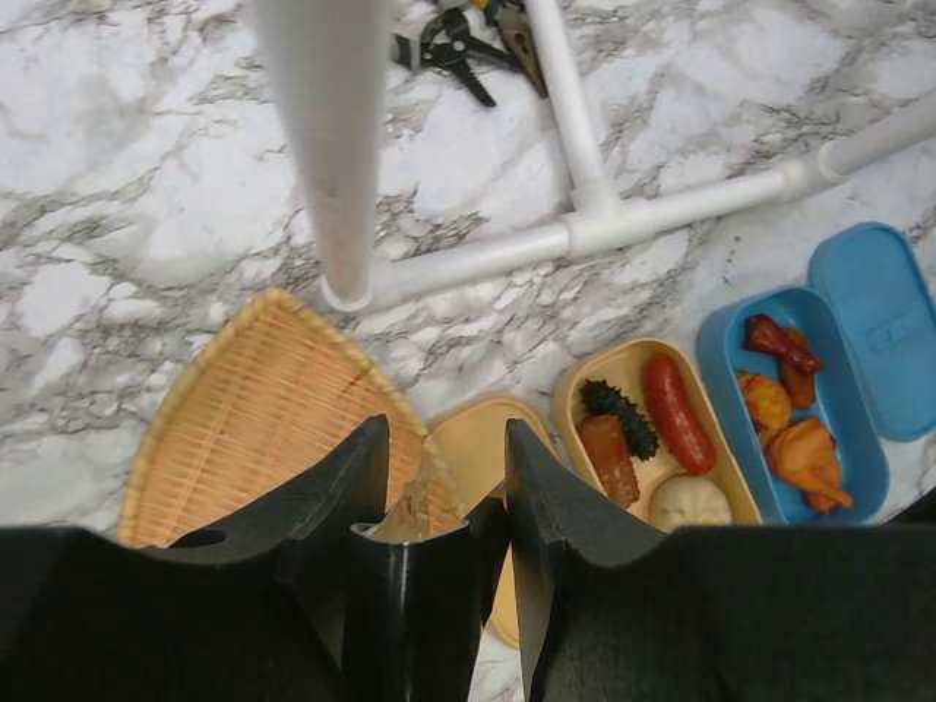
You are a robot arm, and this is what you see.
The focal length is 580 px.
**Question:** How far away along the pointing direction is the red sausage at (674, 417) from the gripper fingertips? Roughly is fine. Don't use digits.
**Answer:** one hundred fifty-three millimetres

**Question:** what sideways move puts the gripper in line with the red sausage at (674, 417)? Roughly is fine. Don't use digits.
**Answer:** one hundred fifty-four millimetres to the right

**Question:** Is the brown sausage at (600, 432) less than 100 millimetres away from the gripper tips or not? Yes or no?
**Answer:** no

